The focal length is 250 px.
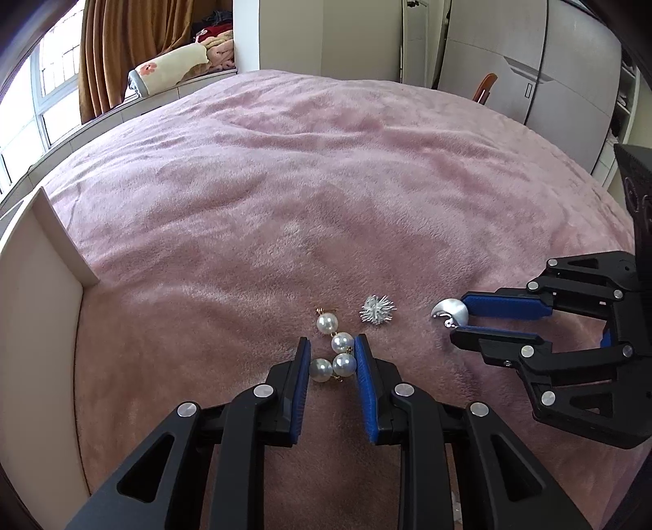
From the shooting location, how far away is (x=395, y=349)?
0.13m

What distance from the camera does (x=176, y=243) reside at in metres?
0.16

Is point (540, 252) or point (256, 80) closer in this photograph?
point (540, 252)

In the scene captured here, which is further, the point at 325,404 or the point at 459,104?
the point at 459,104

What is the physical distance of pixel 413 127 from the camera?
24.8 centimetres

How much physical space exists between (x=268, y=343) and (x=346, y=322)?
0.04 metres

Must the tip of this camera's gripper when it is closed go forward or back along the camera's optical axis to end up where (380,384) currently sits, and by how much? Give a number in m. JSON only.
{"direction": "back", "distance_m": 0.048}

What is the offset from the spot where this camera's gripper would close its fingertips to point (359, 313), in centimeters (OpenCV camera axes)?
(1.8, -1.6, 1.4)

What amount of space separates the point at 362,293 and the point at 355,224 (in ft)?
0.19

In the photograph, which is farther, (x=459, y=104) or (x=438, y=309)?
(x=459, y=104)

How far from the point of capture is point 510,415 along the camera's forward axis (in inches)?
4.17

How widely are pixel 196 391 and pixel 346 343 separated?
0.08m

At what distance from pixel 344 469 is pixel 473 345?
95 millimetres

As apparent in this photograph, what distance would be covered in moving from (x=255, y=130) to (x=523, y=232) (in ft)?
1.13

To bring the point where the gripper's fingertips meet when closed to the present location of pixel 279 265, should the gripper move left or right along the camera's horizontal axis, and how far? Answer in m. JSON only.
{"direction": "left", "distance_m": 0.031}

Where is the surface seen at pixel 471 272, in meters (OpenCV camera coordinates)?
(0.102, -0.007, 0.160)

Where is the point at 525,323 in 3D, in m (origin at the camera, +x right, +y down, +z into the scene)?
(0.150, 0.032, 0.146)

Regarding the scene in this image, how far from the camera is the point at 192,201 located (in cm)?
19.1

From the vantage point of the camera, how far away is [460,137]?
231 mm

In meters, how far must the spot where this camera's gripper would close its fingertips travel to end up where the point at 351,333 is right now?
0.02

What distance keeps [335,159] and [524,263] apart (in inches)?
8.13

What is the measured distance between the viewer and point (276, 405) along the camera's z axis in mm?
75

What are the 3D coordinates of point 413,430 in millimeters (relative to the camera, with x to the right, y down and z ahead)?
(24, 42, 59)

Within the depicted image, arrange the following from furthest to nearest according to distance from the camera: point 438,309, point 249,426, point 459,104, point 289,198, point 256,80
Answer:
point 459,104, point 256,80, point 289,198, point 438,309, point 249,426

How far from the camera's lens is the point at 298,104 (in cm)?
29.2

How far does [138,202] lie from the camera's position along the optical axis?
18.9 centimetres

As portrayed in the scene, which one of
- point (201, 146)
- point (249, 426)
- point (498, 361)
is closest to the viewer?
point (249, 426)
